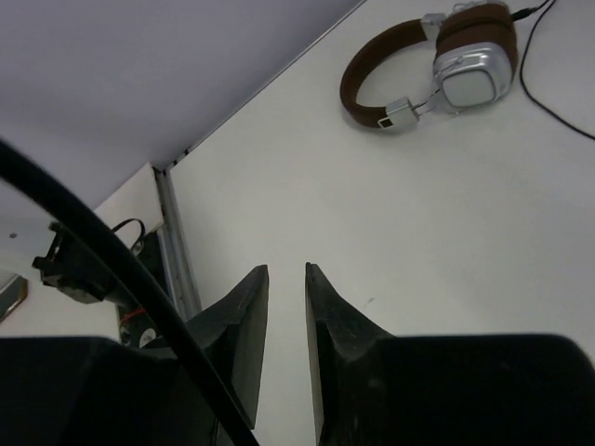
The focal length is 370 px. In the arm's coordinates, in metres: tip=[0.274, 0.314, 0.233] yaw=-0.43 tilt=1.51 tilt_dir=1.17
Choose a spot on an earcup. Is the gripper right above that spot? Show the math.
Earcup: pixel (482, 23)
Where the gripper would land: (419, 379)
Offset right in the image ≈ 0.141 m
Offset up in the image ≈ 0.281 m
Image right, in the arm's axes = (cos(yaw), sin(yaw)) = (cos(-0.43), sin(-0.43)) = (0.909, -0.417)
Image up, in the arm's axes = (-sin(yaw), cos(yaw)) = (0.417, 0.909)
Move = offset right · image right + offset up · image up = 0.141 · (0.909, -0.417) + 0.281 · (0.417, 0.909) = (0.245, 0.197) m
Goal = tip + move = (0.274, 0.314) + (0.245, 0.197) = (0.519, 0.511) m
Length of the move = √(0.245² + 0.197²) = 0.314 m
Lined up (within 0.02 m)? 0.314 ≥ 0.02, so no
